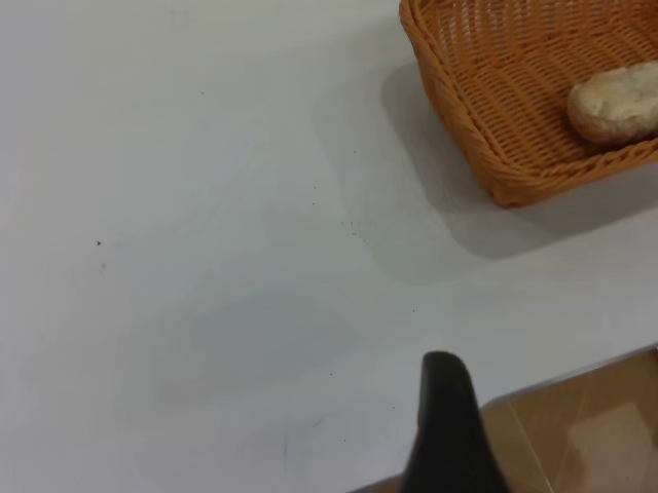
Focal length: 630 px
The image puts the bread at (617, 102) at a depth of 45 centimeters.
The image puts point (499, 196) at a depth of 46 centimeters.
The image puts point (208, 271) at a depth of 46 centimeters.
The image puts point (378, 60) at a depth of 56 centimeters.
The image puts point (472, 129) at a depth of 40 centimeters.
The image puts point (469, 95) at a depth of 52 centimeters.
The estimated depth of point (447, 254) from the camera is 47 centimeters.
